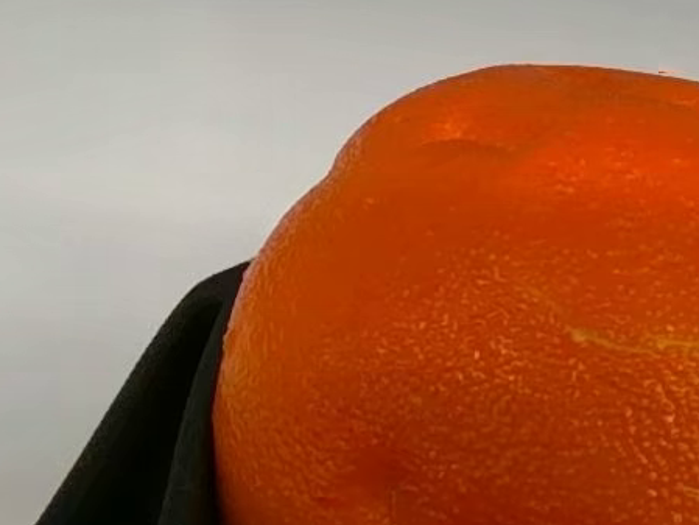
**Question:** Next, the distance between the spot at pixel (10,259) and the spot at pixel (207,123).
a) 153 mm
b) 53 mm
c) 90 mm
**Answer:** b

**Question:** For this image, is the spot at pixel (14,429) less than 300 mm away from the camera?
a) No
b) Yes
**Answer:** b

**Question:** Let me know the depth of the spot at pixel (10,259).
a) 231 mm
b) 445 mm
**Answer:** a

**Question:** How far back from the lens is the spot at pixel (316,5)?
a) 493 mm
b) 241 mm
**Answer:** b

